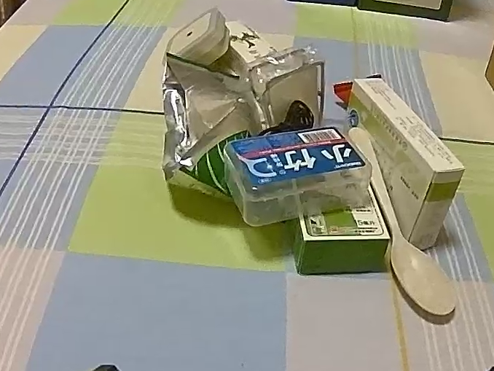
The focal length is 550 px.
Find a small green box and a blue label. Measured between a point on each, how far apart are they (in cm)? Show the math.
Small green box: pixel (341, 240), depth: about 32.6 cm
Blue label: pixel (299, 173), depth: about 31.6 cm
Gap in the image plane: about 4.7 cm
Depth gap = 32.6 - 31.6 = 1.0 cm
Distance = sqrt(gap in the image plane^2 + depth gap^2) = sqrt(4.7^2 + 1.0^2) = 4.8 cm
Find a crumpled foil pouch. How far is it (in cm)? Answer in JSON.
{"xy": [201, 116], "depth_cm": 39.7}
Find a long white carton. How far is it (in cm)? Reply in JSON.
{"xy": [409, 149], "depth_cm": 34.1}
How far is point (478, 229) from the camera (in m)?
0.39
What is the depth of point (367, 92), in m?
0.38
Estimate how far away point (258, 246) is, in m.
0.35
